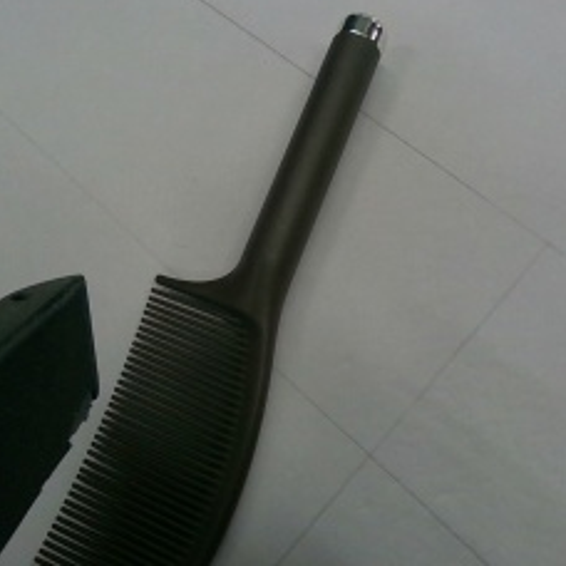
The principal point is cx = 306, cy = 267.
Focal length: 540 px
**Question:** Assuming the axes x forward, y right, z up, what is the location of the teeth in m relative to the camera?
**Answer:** [0.168, -0.051, -0.074]

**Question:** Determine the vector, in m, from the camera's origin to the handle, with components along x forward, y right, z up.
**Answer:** [0.176, -0.013, -0.001]

